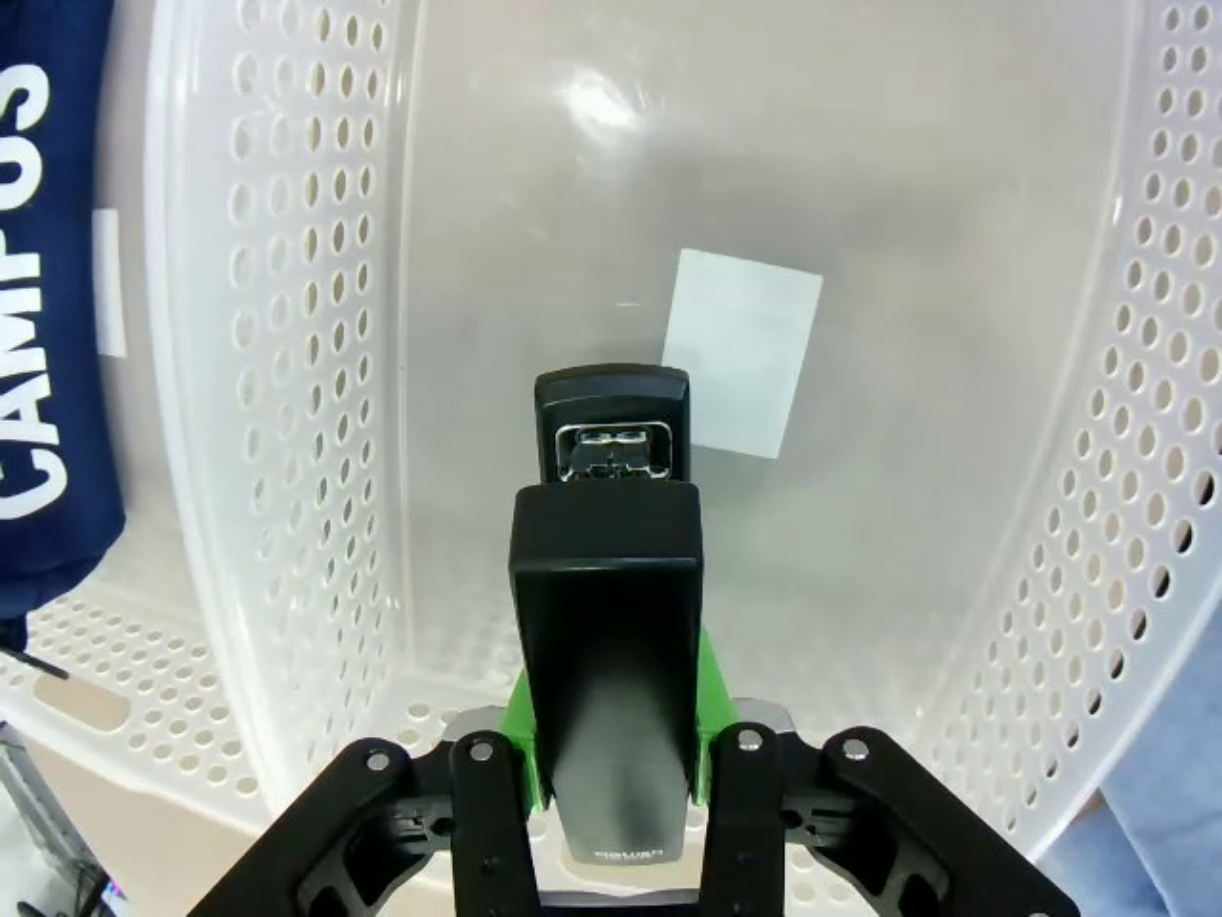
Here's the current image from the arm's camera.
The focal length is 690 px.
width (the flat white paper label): 35 millimeters.
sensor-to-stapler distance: 95 millimeters.
